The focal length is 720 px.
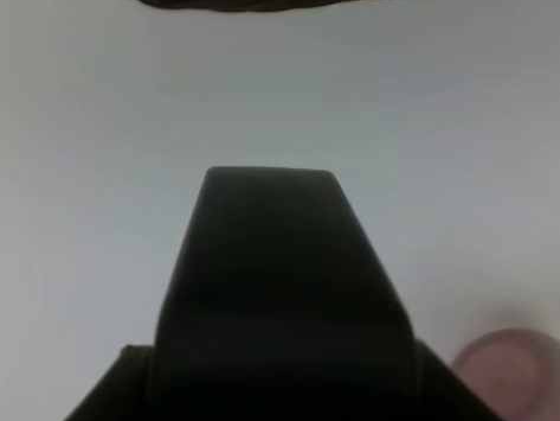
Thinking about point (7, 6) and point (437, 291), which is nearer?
point (7, 6)

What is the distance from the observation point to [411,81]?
11.00 inches

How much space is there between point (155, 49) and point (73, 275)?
95 millimetres

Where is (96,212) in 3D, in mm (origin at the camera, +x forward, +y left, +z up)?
(281, 72, -1)

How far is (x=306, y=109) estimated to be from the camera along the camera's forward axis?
279 millimetres

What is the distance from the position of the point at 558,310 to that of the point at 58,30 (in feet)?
0.743

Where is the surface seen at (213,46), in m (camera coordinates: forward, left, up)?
(0.271, 0.025, 0.062)

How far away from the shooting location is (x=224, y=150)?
280mm

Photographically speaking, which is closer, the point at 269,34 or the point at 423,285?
the point at 269,34

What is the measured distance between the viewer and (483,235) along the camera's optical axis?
29.4 cm

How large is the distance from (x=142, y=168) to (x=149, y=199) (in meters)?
0.013

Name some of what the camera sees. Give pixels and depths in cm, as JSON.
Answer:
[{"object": "bottle", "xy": [533, 386], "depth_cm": 28.0}]

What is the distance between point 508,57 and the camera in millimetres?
280

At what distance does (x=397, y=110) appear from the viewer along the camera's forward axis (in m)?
0.281

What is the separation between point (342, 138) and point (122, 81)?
0.088 meters

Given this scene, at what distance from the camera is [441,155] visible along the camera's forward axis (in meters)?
0.286

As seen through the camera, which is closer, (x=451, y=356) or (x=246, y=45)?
(x=246, y=45)

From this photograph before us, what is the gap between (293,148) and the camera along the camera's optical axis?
11.09 inches
